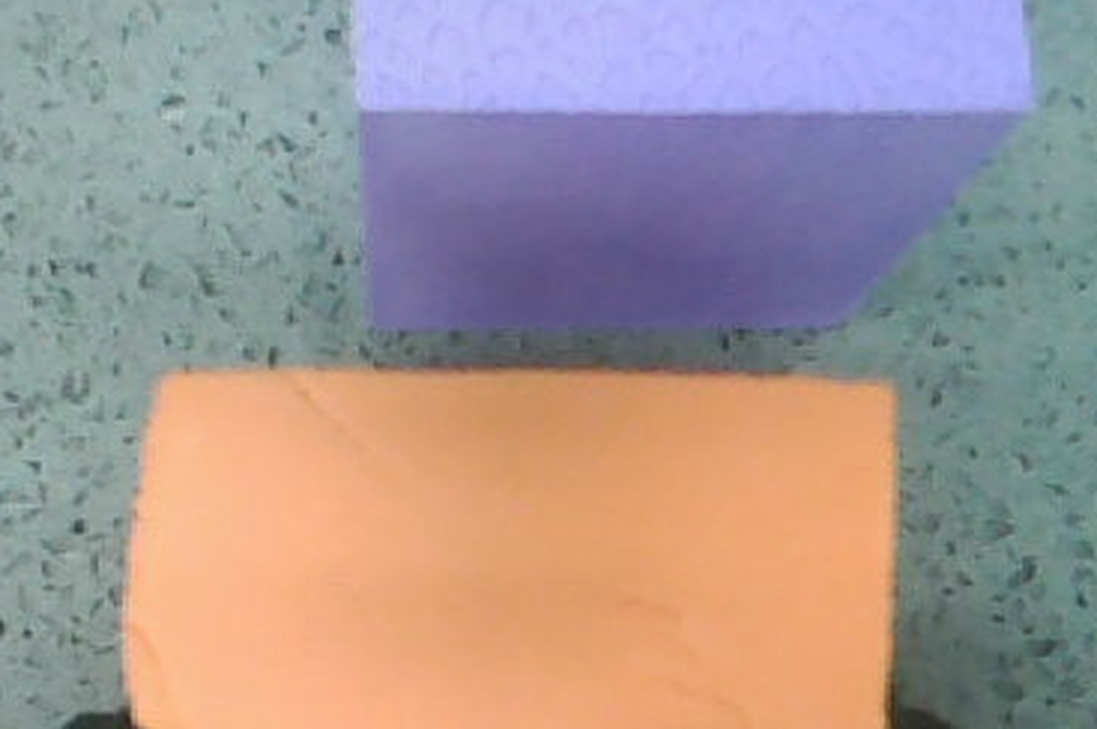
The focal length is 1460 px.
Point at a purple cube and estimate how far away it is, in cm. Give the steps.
Pixel: (685, 67)
Edges: (360, 74), (1029, 74)
Apparent size = 1029 − 360 = 669 px
Physical size ≈ 5.9 cm
Depth = focal length × physical size / apparent size = 1460 × 5.9 / 669 = 12.9 cm
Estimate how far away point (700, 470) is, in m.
0.11
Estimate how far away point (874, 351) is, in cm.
18.9
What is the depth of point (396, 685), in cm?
11.0
